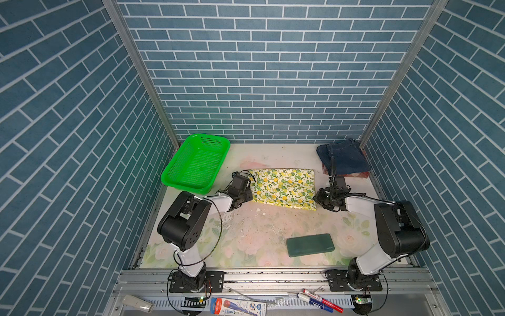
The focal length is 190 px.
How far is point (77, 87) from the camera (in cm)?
58.8
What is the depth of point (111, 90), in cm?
72.9
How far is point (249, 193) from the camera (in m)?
0.89
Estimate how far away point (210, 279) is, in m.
0.75
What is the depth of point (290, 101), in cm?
104.9
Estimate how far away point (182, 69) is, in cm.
91.6
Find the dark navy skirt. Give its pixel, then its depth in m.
(347, 156), 1.094 m
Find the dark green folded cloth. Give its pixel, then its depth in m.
(321, 243), 0.842 m
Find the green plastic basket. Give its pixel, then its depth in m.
(196, 166), 1.126 m
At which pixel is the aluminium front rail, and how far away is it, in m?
(130, 291), 0.742 m
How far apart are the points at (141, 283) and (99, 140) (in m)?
0.57
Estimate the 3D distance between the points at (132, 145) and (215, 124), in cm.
45.5
